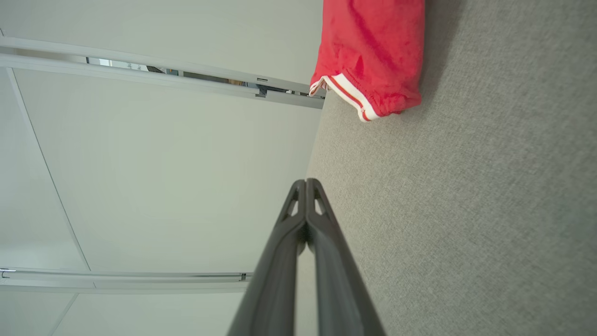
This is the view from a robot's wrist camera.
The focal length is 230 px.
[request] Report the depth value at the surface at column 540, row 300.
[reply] 0.114 metres.
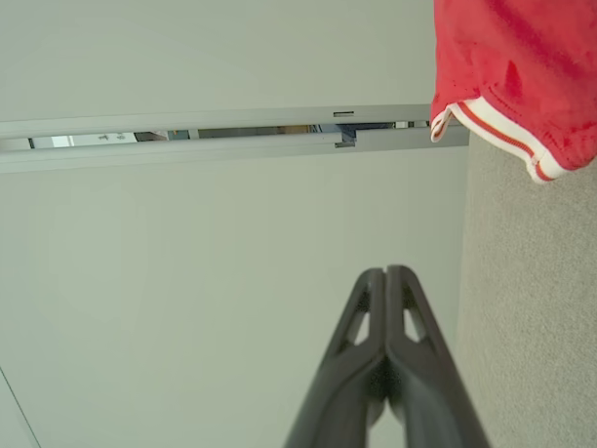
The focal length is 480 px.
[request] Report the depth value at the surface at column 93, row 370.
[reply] 1.103 metres.
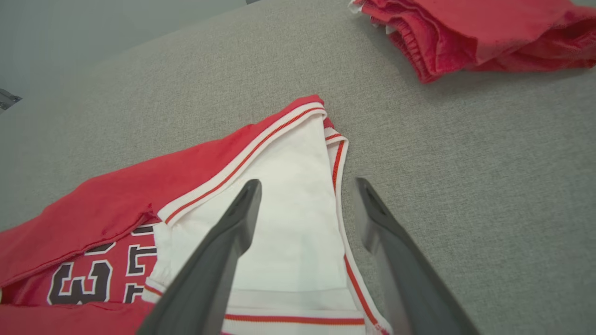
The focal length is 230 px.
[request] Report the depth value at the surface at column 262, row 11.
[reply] 0.324 metres.
